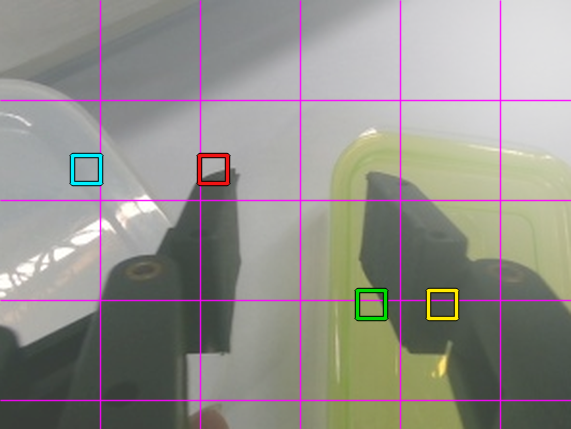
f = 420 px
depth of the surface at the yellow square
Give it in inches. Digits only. 3.2
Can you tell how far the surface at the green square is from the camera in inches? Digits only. 7.4
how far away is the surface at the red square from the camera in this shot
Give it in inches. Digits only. 7.4
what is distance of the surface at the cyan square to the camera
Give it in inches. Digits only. 6.8
